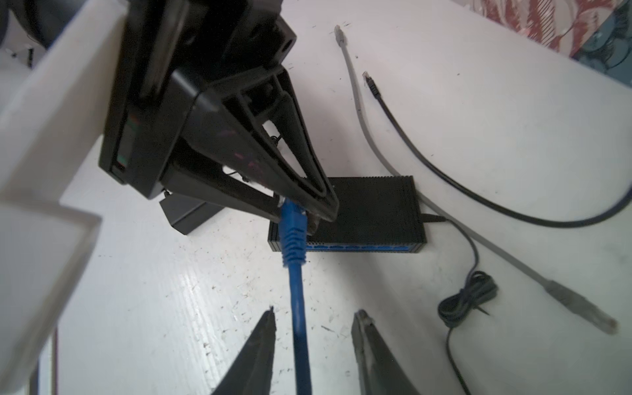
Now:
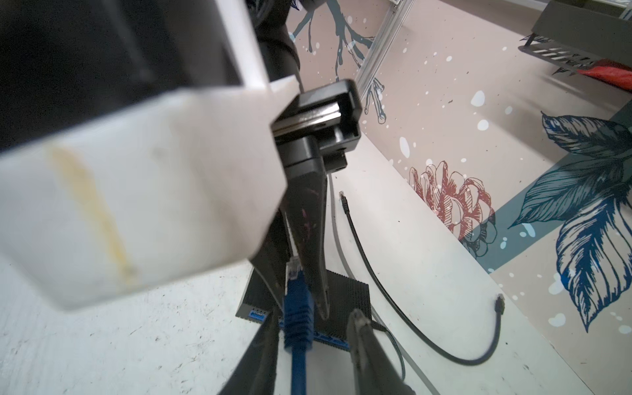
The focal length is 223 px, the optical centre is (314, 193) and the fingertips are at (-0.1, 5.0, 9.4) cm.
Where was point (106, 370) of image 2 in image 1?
[185, 317]
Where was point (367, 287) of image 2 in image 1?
[411, 179]
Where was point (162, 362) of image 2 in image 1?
[222, 303]
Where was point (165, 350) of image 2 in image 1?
[222, 294]
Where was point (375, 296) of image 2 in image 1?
[430, 184]
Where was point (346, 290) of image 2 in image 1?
[382, 192]
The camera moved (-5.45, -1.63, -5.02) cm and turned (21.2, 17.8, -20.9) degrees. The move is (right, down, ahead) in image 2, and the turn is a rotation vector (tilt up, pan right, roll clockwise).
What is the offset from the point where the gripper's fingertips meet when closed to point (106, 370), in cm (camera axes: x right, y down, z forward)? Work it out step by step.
In image 1: (185, 317)
Lens distortion: small
With the camera's turn undone = (185, 317) rotated by (-21.2, -17.8, 20.9) degrees = (-118, 422)
Shift in x = -118 − 106 = -224 px
Pixels from centre = -118 − 314 = -432 px
Depth = (focal length × move right − pixels from centre × move ahead) / shift = (223 × (-5.45) − (-432) × (-5.02)) / (-224) = (-1215.35 − 2168.64) / (-224) = -3383.99 / (-224) = 15.1 cm
Right of the camera ≈ -14.2 cm
Down from the camera ≈ 11.3 cm
From the fingertips = (right, down, depth) − fingertips = (-14.2, 11.3, 15.1) − (-0.1, 5.0, 9.4) = (-14.1, 6.3, 5.7) cm
If I closed now, would that point be between the fingertips? no
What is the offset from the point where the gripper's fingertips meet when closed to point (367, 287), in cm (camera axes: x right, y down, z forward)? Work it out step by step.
In image 1: (411, 179)
Lens distortion: small
With the camera's turn undone = (411, 179) rotated by (-21.2, -17.8, 20.9) degrees = (324, 284)
Shift in x = 324 − 367 = -43 px
Pixels from centre = 324 − 314 = 10 px
Depth = (focal length × move right − pixels from centre × move ahead) / shift = (223 × (-5.45) − 10 × (-5.02)) / (-43) = (-1215.35 − (-50.2)) / (-43) = -1165.15 / (-43) = 27.1 cm
Right of the camera ≈ 6.4 cm
Down from the camera ≈ 10.7 cm
From the fingertips = (right, down, depth) − fingertips = (6.4, 10.7, 27.1) − (-0.1, 5.0, 9.4) = (6.5, 5.7, 17.7) cm
If I closed now, would that point be between the fingertips? no
